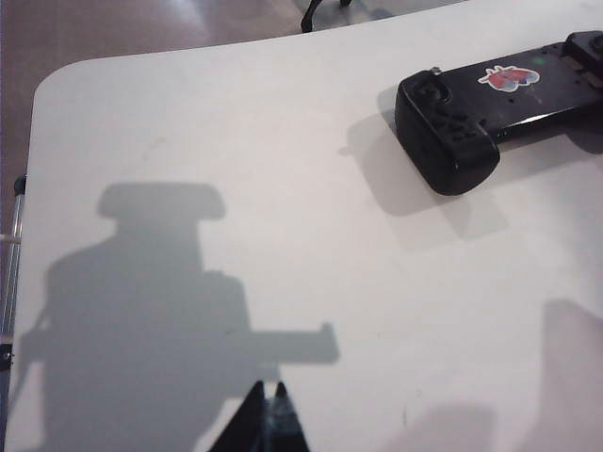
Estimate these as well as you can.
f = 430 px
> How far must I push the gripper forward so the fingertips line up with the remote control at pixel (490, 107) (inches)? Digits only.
10.9
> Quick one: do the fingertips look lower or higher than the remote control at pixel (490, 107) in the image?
lower
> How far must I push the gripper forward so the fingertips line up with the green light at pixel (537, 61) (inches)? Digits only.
13.0
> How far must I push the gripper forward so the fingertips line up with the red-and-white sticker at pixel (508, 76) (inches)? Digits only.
12.3
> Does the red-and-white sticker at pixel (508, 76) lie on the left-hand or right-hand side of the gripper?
right
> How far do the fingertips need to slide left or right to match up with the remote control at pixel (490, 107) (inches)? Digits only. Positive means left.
-5.9
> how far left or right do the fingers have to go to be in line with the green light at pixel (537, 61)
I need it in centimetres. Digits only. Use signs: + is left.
-20.3
